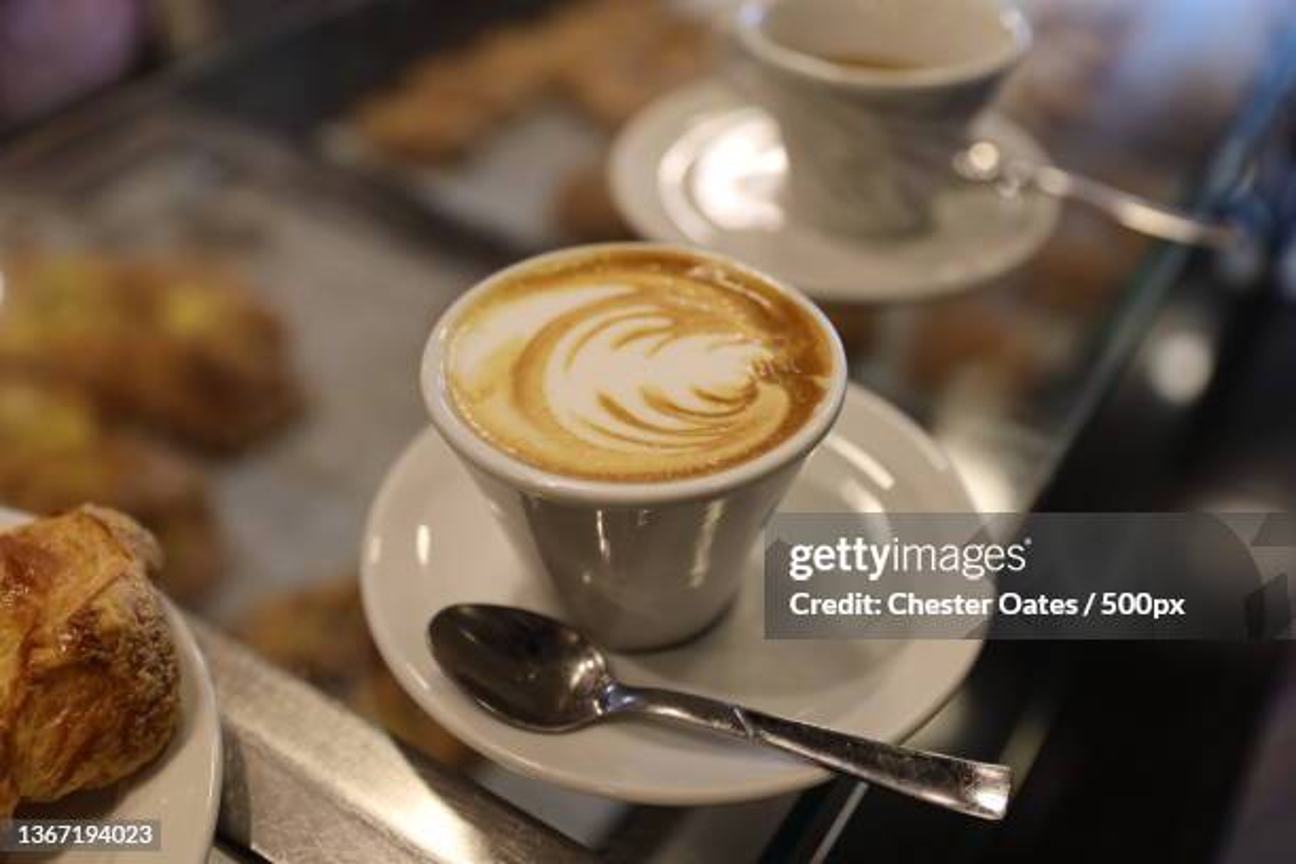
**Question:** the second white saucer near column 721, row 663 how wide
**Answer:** Maybe 0.140 m.

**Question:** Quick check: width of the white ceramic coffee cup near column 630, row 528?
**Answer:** I'd estimate 0.085 m.

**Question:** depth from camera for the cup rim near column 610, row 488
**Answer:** About 0.350 m.

